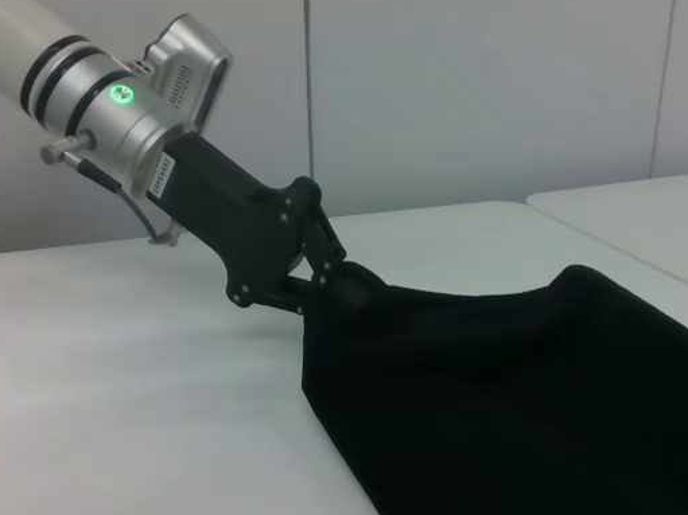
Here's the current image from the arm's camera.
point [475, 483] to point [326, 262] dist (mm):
148
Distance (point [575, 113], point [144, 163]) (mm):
538
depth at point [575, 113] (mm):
850
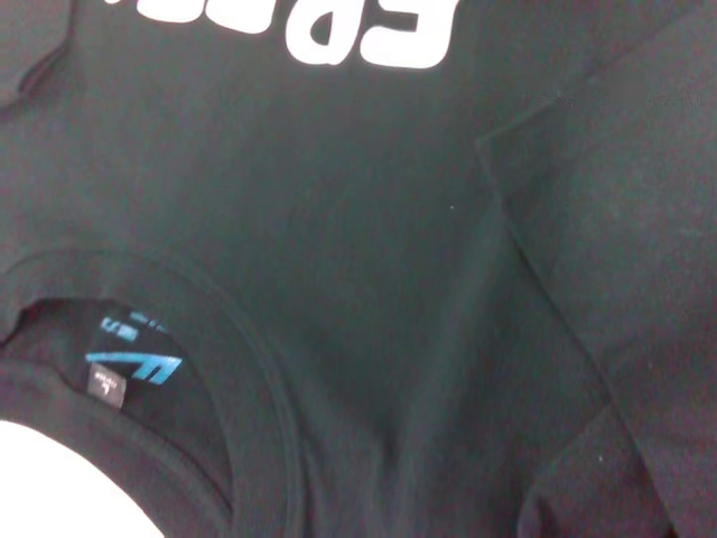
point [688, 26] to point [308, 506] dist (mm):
199
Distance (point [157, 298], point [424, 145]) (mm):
119
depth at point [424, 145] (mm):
242
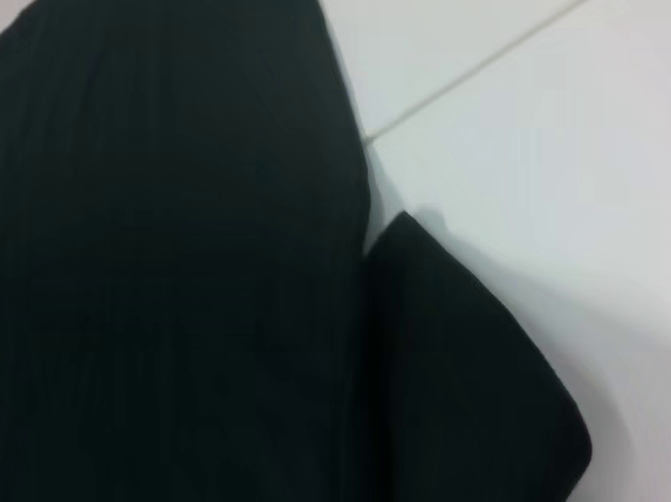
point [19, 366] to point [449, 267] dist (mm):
276
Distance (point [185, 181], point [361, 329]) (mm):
156
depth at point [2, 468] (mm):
385
